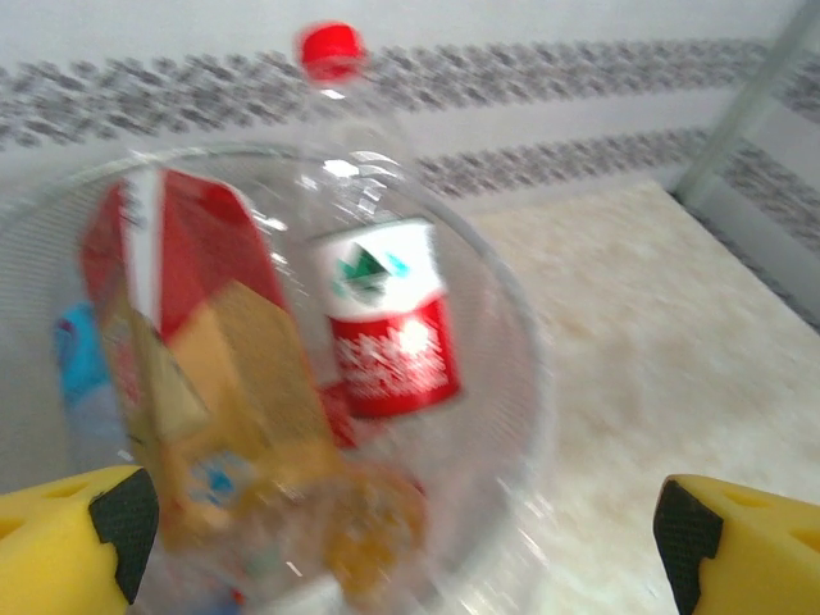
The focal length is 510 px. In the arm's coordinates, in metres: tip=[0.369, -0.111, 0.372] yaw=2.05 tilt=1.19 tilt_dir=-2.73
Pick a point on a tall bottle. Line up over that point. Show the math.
Tall bottle: at (365, 227)
Spot straight below the gripper: (361, 596)
Gap right in the image ≈ -0.009 m
Gap up in the image ≈ 0.146 m
Image right, in the arm's axes = (cos(yaw), sin(yaw)) = (cos(2.05), sin(2.05)) = (-0.461, 0.887)
Image up, in the arm's axes = (-sin(yaw), cos(yaw)) = (-0.887, -0.461)
Move = gap right * image right + gap up * image up = -0.009 * (-0.461, 0.887) + 0.146 * (-0.887, -0.461) = (-0.125, -0.075) m
New position = tip + move = (0.369, -0.111) + (-0.125, -0.075) = (0.244, -0.186) m
Length of the move = sqrt((-0.125)^2 + (-0.075)^2) = 0.146 m
Lined up before moving (within 0.02 m)? 0.146 >= 0.02, so no
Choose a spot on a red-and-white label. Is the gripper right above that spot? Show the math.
Red-and-white label: at (386, 294)
Spot straight below the gripper: (361, 596)
Gap right in the image ≈ 0.004 m
Gap up in the image ≈ 0.123 m
Image right, in the arm's axes = (cos(yaw), sin(yaw)) = (cos(2.05), sin(2.05)) = (-0.461, 0.887)
Image up, in the arm's axes = (-sin(yaw), cos(yaw)) = (-0.887, -0.461)
Move = gap right * image right + gap up * image up = 0.004 * (-0.461, 0.887) + 0.123 * (-0.887, -0.461) = (-0.111, -0.053) m
New position = tip + move = (0.369, -0.111) + (-0.111, -0.053) = (0.258, -0.164) m
Length of the move = sqrt((-0.111)^2 + (-0.053)^2) = 0.123 m
Lined up (within 0.02 m)? 0.123 >= 0.02, so no
